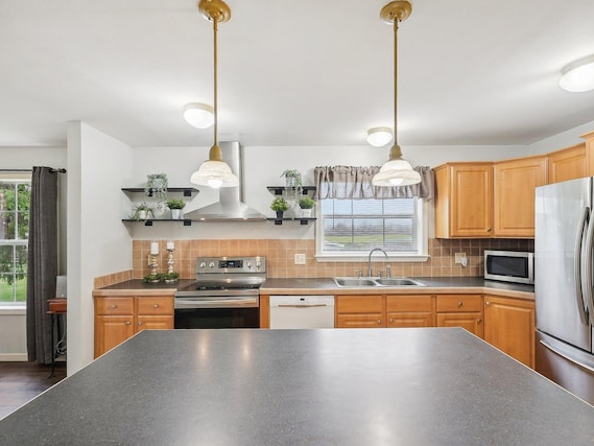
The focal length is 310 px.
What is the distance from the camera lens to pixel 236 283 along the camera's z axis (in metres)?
3.18

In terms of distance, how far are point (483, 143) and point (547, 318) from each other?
199 cm

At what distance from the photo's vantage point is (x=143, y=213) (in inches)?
131

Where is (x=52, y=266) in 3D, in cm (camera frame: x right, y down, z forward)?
(-259, 47, 334)

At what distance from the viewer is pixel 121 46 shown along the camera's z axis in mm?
1612

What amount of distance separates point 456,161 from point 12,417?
3742 mm

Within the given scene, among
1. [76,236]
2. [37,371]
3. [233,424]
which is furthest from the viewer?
[37,371]

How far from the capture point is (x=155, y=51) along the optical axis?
5.44ft

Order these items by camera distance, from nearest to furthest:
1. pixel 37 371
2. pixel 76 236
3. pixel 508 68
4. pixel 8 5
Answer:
pixel 8 5
pixel 508 68
pixel 76 236
pixel 37 371

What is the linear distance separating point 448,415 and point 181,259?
10.5 ft

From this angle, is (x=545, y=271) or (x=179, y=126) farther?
(x=179, y=126)

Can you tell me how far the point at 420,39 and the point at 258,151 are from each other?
224cm

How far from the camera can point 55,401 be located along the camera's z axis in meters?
0.90

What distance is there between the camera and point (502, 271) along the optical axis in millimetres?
2980

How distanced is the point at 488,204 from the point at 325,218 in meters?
1.65

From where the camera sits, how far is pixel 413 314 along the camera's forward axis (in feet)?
8.99

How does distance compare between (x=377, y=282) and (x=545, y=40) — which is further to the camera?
(x=377, y=282)

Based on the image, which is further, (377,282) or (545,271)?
(377,282)

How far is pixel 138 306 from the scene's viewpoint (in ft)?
9.32

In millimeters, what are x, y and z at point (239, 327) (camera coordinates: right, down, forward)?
(-504, 921, 2729)

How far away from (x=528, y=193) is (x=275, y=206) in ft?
7.89

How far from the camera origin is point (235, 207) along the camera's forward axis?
10.5 ft

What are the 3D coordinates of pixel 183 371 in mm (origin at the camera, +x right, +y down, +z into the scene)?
(-395, 517, 1083)
